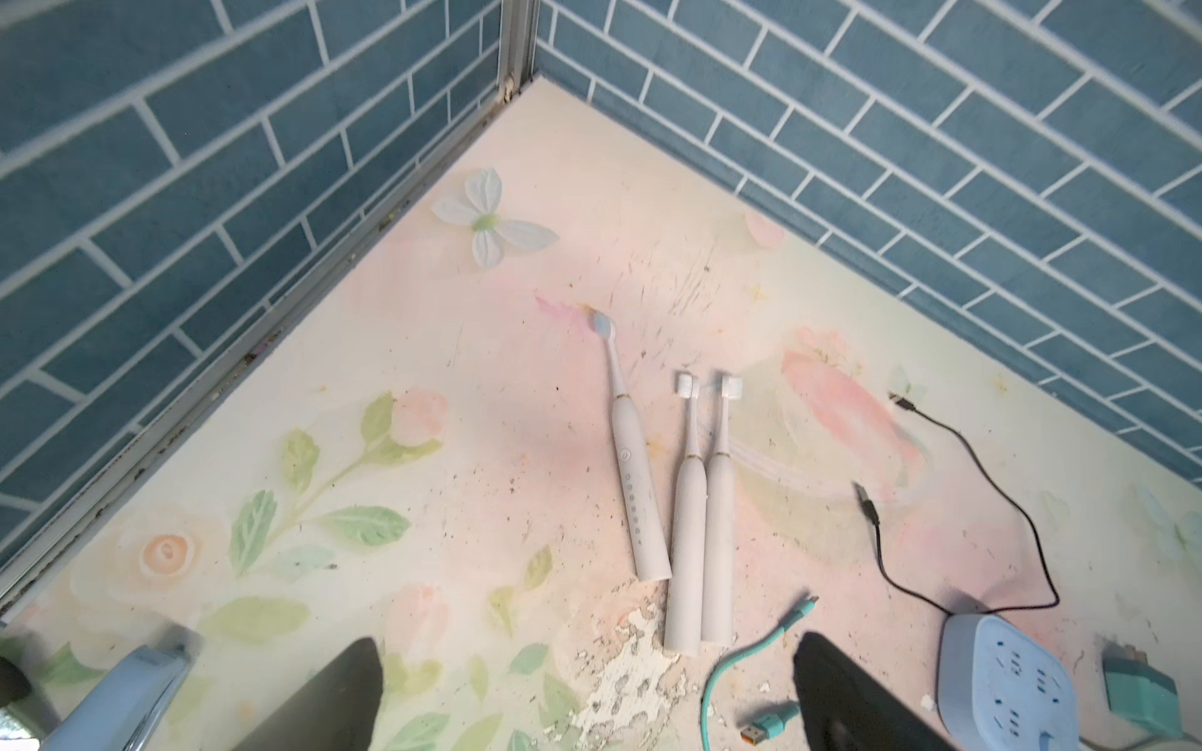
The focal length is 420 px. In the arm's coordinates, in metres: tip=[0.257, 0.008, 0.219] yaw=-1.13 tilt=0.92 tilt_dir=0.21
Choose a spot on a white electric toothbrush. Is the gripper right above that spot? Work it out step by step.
White electric toothbrush: pixel (720, 509)
Spot straight below the gripper: (498, 618)
Offset right in the picture: about 0.166 m
Offset up in the picture: about 0.070 m
Picture right, in the arm's axes = (cos(yaw), sin(yaw)) = (cos(-1.13), sin(-1.13)) = (0.427, -0.904)
Picture up, in the arm's axes = (-sin(yaw), cos(yaw)) = (0.904, 0.427)
Move = offset right * picture right + offset up * picture up = 0.166 * (0.427, -0.904) + 0.070 * (0.904, 0.427) = (0.134, -0.120) m
New position = tip + move = (0.257, 0.008) + (0.134, -0.120) = (0.391, -0.112) m
Length of the move = sqrt(0.134^2 + (-0.120)^2) = 0.180 m
Lined up (within 0.02 m)? 0.180 >= 0.02, so no
